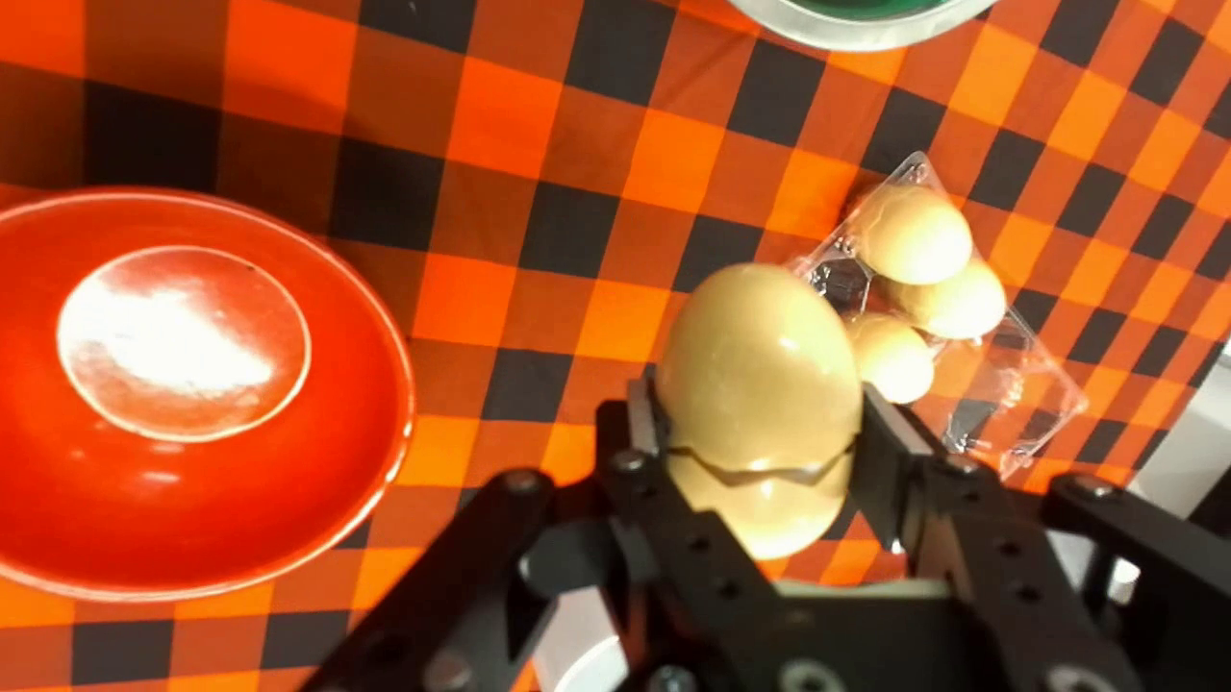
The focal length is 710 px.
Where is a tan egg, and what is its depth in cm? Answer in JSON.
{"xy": [760, 365], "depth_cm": 14.3}
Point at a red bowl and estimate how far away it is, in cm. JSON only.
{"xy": [361, 451], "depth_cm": 28.6}
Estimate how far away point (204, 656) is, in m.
0.357
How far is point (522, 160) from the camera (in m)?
0.296
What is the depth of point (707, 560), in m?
0.094
